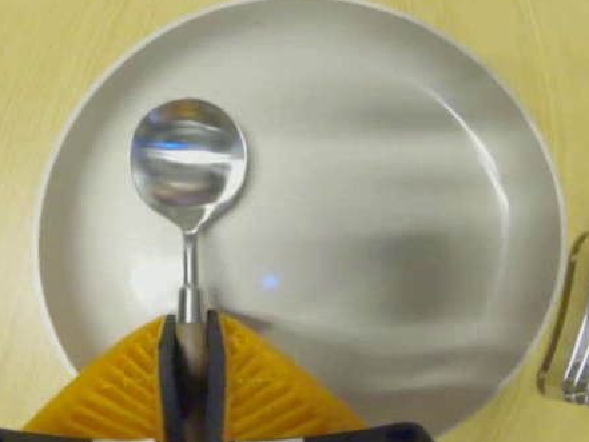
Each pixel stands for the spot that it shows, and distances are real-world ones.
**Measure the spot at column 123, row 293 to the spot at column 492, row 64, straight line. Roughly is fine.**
23 cm.

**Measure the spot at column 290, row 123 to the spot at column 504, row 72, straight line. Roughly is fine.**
14 cm.

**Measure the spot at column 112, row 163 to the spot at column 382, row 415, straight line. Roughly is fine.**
16 cm.

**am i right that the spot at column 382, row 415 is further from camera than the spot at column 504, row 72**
Nope.

